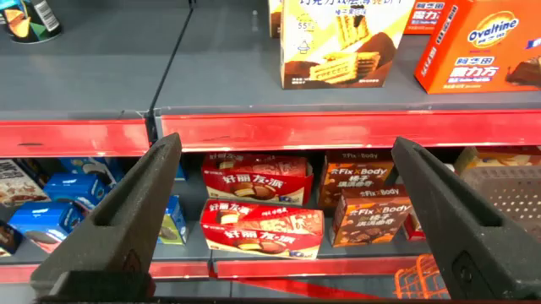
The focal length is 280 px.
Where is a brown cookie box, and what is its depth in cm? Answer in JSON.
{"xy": [373, 210], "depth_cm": 49.2}
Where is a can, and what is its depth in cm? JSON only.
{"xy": [32, 26], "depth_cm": 35.5}
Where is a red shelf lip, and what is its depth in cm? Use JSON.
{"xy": [115, 138], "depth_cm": 27.4}
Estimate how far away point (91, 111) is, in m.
0.258
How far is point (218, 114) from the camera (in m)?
0.258
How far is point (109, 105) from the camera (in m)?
0.263
